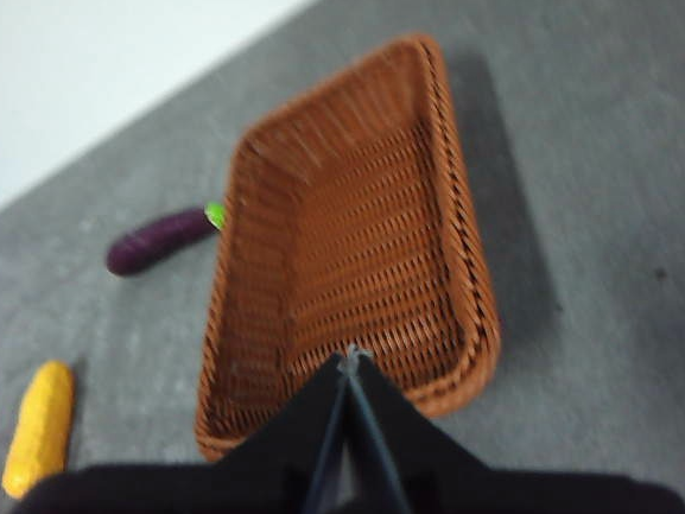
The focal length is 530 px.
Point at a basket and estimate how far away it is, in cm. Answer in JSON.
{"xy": [350, 245], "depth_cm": 39.6}
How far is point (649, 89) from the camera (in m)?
0.34
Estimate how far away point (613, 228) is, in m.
0.30
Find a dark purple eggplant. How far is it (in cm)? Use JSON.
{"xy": [160, 238], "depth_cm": 51.9}
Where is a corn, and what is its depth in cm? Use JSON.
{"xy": [39, 443], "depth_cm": 45.5}
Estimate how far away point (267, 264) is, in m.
0.41
